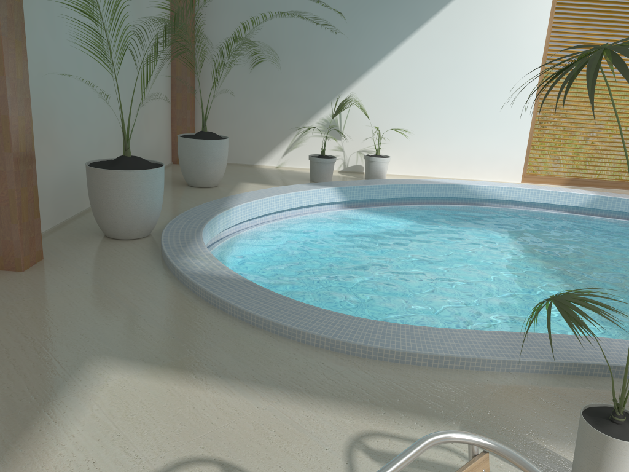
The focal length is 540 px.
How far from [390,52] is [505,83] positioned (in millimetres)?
1871

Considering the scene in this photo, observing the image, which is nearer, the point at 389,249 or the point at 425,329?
the point at 425,329

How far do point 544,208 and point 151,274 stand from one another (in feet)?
21.2

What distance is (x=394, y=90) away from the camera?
8639mm

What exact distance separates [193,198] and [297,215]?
1364 millimetres

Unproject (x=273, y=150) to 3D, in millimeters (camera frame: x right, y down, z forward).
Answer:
(-681, -1398, 8952)

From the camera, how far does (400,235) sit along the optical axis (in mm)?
6509

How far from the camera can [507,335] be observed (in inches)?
128

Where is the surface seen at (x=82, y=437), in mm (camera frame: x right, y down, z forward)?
(-960, 833, 2256)

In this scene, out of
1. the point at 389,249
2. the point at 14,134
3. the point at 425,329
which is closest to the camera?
the point at 425,329

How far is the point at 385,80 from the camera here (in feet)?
28.2

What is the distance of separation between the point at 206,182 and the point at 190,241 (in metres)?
2.58

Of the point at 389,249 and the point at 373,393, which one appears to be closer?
the point at 373,393

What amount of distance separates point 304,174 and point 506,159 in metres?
3.32

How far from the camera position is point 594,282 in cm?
532

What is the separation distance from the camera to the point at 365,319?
3.35 metres

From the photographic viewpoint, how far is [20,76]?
3.74m

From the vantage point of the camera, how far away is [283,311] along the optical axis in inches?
133

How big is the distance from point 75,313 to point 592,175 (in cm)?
1526

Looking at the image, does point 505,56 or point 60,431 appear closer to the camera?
point 60,431

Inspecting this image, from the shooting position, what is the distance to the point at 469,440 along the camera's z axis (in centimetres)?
126

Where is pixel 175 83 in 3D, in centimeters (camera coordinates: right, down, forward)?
(-214, -234, 838)

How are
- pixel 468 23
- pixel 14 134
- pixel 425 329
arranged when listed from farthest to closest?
pixel 468 23 → pixel 14 134 → pixel 425 329
